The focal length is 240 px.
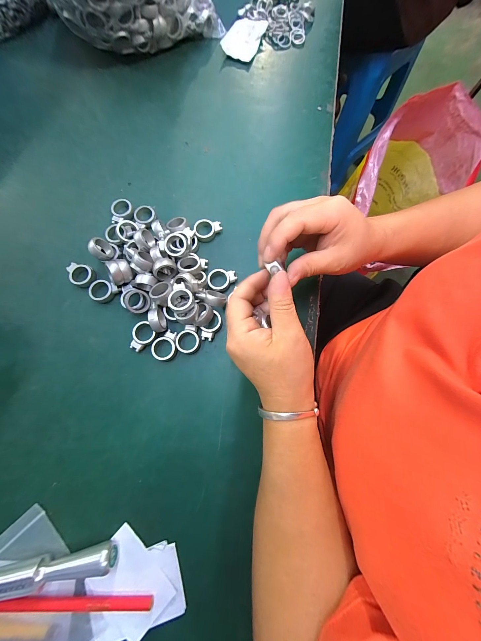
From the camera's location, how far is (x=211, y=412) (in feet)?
0.819

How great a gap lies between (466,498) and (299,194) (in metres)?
0.321

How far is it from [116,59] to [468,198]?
0.509m

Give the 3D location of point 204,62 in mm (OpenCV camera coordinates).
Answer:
(-55, -393, 360)

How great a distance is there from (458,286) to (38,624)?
0.445m

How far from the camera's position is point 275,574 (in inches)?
6.48

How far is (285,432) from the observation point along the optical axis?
182 mm

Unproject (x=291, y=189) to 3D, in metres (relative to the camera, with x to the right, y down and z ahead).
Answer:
(0.068, -0.173, 0.312)

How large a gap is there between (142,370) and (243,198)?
0.815 feet

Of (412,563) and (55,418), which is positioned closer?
(412,563)

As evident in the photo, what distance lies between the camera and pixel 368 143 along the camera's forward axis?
39.37 inches

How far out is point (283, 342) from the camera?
182mm

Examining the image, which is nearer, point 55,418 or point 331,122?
point 55,418

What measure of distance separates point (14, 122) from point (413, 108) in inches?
28.11

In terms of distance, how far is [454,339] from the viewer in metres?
0.169

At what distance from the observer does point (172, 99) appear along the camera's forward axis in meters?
0.343

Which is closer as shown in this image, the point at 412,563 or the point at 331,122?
the point at 412,563

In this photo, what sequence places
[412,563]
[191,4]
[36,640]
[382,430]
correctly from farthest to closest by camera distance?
[191,4] > [36,640] > [382,430] > [412,563]

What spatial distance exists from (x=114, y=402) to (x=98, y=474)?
68 millimetres

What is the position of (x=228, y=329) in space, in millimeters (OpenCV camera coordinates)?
(-9, 7, 191)

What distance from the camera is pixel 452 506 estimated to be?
10.8cm

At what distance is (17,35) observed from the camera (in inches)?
14.24

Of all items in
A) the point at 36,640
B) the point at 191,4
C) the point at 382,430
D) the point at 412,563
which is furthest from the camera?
the point at 191,4
